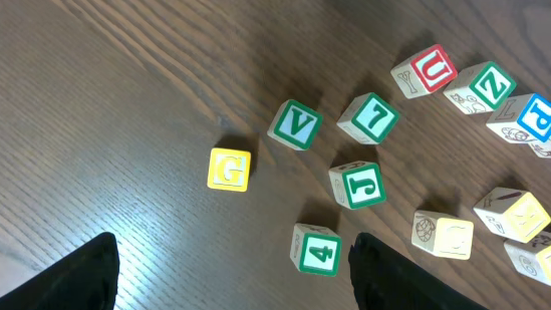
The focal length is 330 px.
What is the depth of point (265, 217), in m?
0.28
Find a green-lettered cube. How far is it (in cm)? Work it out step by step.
Pixel: (315, 248)
Endpoints: (291, 246), (339, 253)
Span in the image = √((339 - 291)² + (253 - 246)²) = 49 px
True span ≈ 3.8 cm
Distance from the camera = focal length · true span / span in the image = 330 · 3.8 / 49 = 25.6 cm
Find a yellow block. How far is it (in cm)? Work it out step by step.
Pixel: (228, 173)
Endpoints: (209, 167), (249, 172)
Span in the image = √((249 - 209)² + (172 - 167)²) = 40 px
True span ≈ 3.0 cm
Distance from the camera = focal length · true span / span in the image = 330 · 3.0 / 40 = 24.8 cm
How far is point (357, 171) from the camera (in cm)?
25.0
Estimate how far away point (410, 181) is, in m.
0.28
